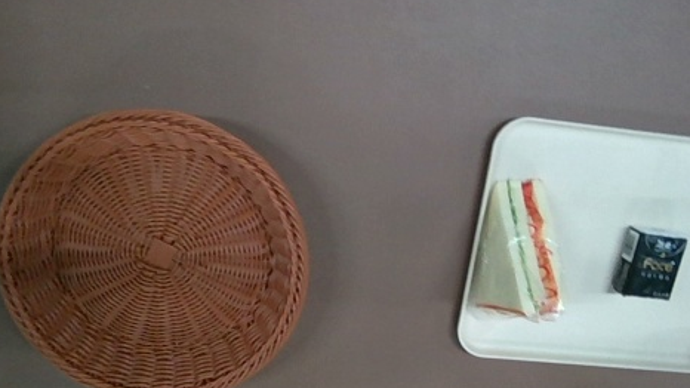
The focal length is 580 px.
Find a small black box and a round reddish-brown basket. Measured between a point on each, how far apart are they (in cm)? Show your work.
Small black box: pixel (649, 261), depth ~ 60.2 cm
Round reddish-brown basket: pixel (153, 252), depth ~ 58.7 cm
Difference in the image plane ~ 51.7 cm
Depth difference = 60.2 - 58.7 = 1.5 cm
Total distance = sqrt(difference in the image plane**2 + depth difference**2) = sqrt(51.7**2 + 1.5**2) = 51.7 cm
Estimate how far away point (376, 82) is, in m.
0.563
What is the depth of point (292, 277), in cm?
55.6
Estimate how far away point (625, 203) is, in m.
0.611
